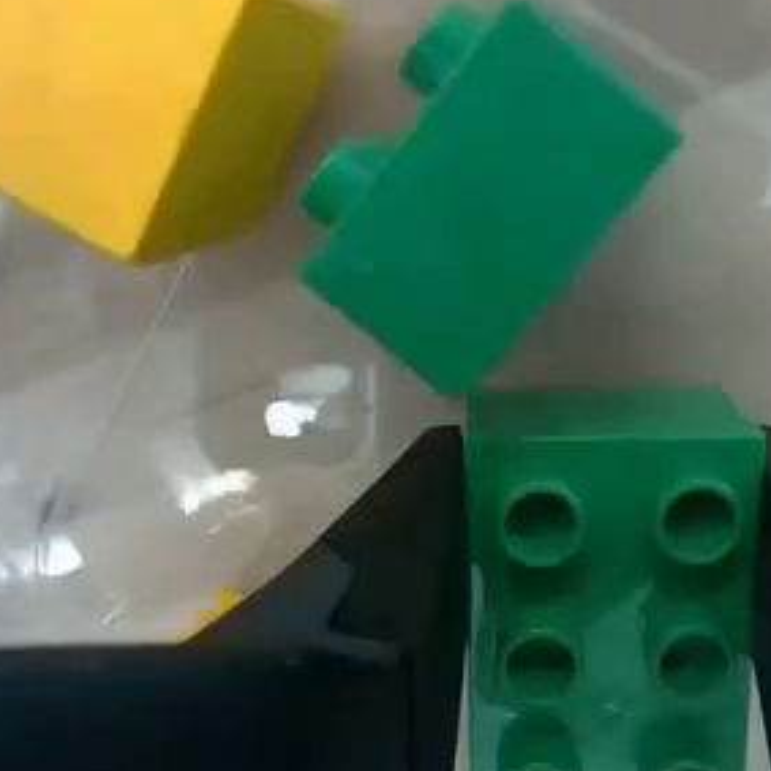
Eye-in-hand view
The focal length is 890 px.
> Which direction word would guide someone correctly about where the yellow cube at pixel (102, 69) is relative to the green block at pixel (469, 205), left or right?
Left
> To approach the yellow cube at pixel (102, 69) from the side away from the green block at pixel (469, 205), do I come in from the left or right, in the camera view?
Left
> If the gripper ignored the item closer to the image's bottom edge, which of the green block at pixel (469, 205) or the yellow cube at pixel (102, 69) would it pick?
The yellow cube
